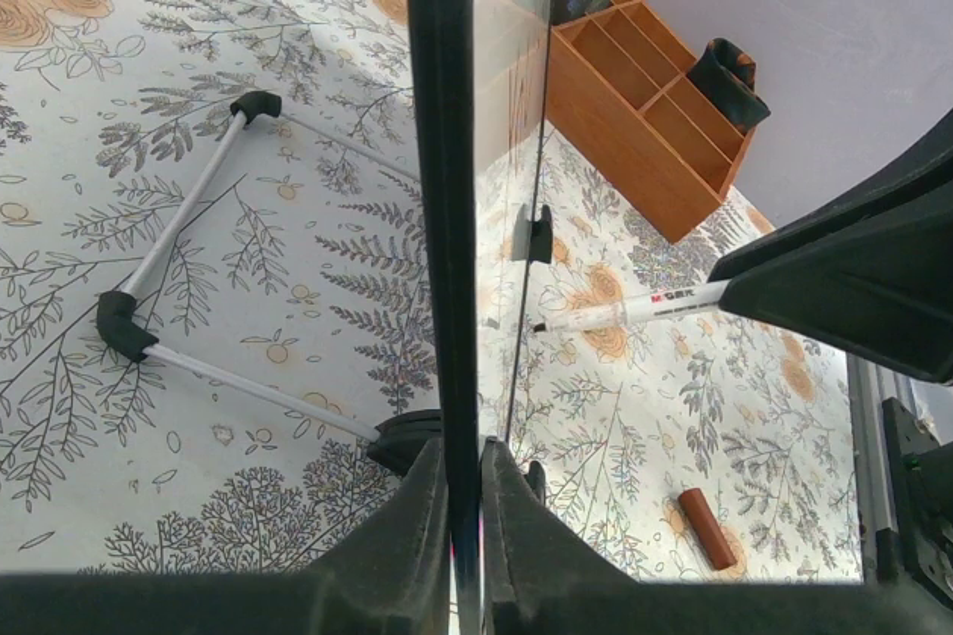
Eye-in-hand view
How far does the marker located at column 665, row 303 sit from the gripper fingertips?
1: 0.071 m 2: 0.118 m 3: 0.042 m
2: 0.118 m
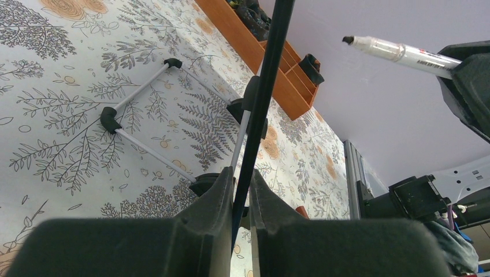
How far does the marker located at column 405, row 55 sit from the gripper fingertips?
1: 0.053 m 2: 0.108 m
2: 0.108 m
